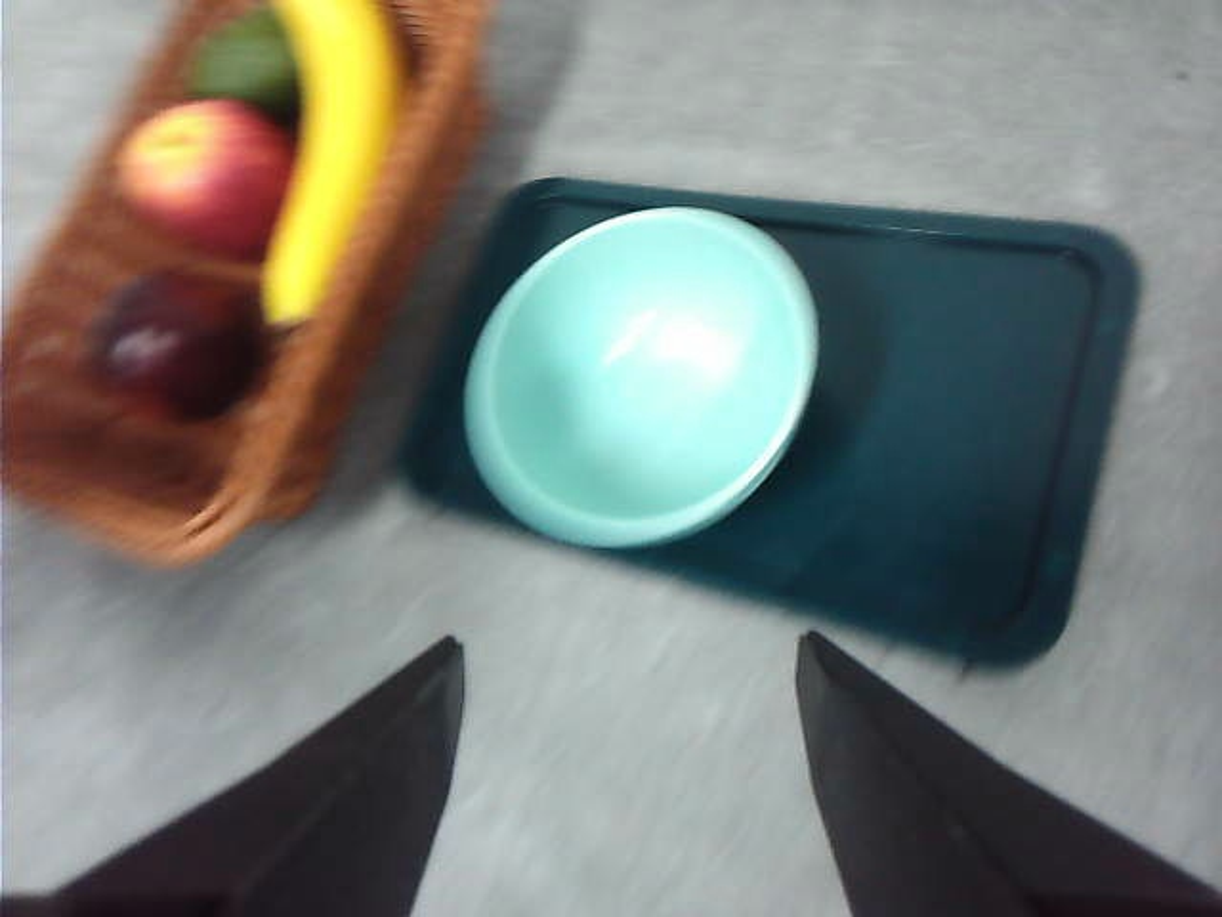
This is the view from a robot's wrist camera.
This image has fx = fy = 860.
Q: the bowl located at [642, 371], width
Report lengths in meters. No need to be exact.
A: 0.13 m
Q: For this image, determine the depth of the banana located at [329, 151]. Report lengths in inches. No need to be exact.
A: 15 in
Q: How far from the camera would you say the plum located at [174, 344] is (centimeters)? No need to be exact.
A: 37 cm
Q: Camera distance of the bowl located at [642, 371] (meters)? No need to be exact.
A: 0.35 m
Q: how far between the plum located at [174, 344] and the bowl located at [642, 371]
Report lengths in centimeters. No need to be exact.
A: 20 cm
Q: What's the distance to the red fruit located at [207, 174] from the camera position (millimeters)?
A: 388 mm
